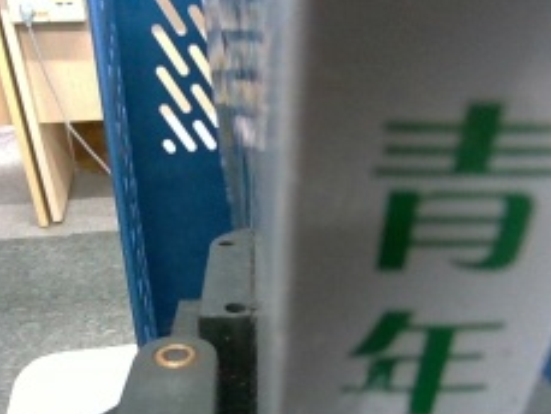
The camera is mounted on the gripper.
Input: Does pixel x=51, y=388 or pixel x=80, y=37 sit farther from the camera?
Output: pixel x=80, y=37
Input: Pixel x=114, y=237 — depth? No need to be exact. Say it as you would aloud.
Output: one hundred fifty-two centimetres
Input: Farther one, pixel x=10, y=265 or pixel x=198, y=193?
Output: pixel x=10, y=265
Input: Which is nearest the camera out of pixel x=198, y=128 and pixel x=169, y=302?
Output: pixel x=198, y=128
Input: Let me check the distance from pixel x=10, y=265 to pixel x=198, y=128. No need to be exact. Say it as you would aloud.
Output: one hundred thirty-two centimetres
